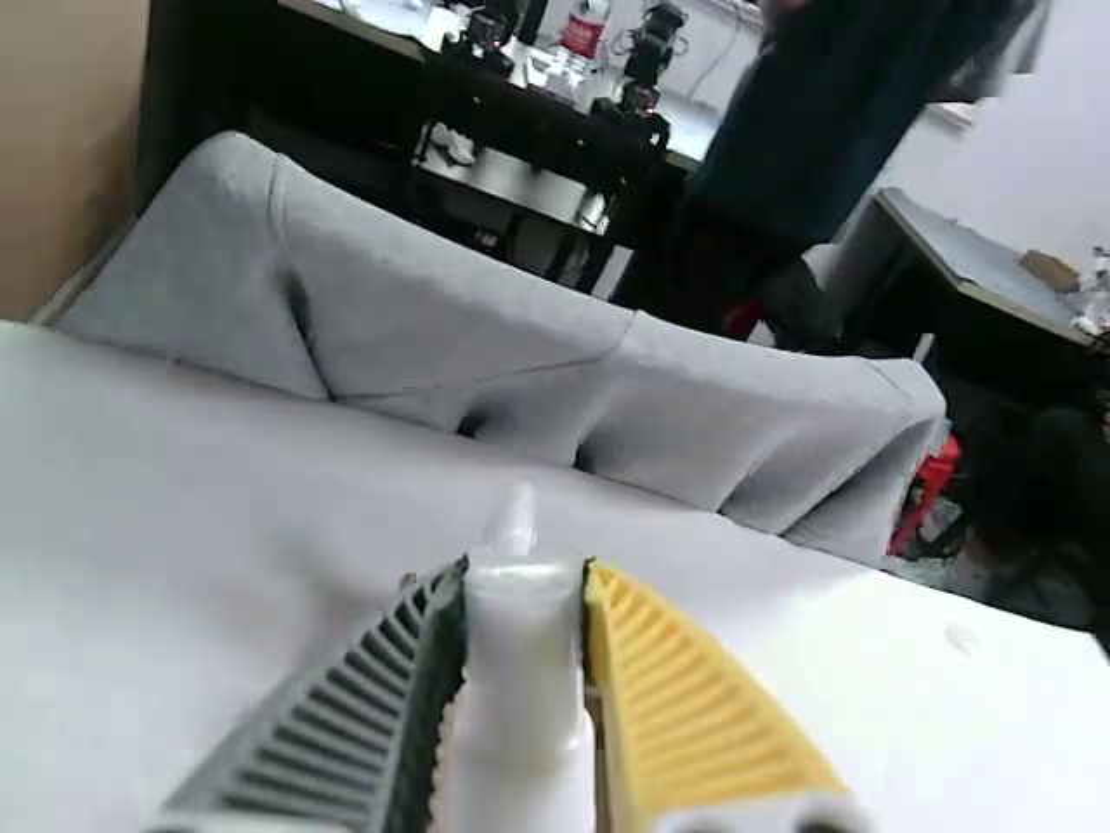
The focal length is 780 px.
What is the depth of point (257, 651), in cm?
38.6
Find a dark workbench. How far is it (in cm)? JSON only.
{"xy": [505, 122], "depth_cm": 124.5}
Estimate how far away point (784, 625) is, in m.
0.524
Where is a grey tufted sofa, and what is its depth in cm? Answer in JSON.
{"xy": [522, 384], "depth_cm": 47.8}
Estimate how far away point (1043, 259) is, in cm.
215.7
